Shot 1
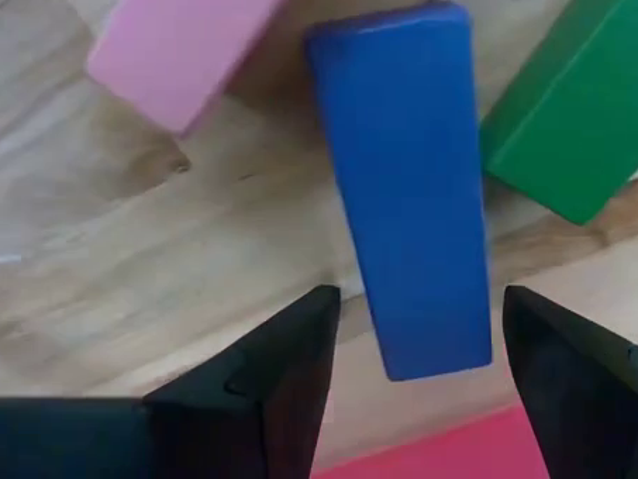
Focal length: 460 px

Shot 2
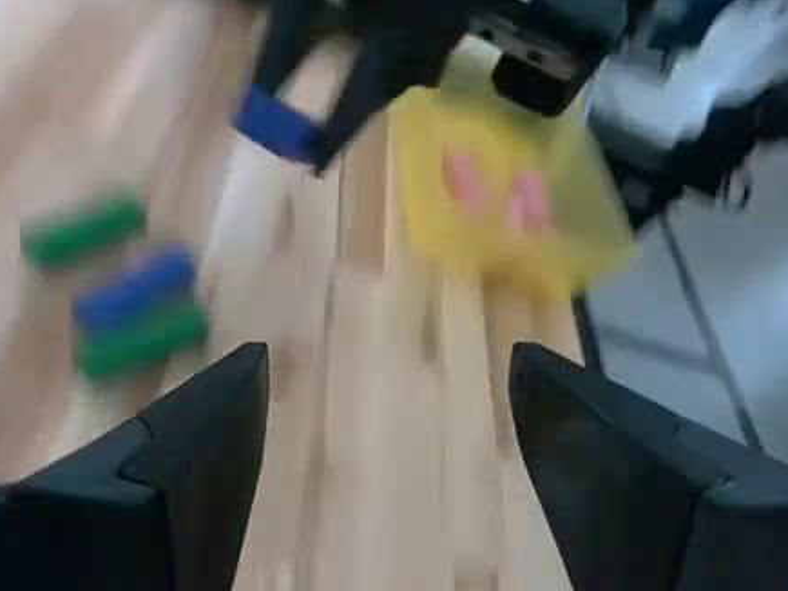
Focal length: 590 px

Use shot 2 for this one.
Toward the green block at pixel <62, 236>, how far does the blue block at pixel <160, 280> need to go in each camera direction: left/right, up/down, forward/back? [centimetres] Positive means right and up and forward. [-5.5, 2.6, -1.0]
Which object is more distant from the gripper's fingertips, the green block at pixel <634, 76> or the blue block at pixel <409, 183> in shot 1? green block
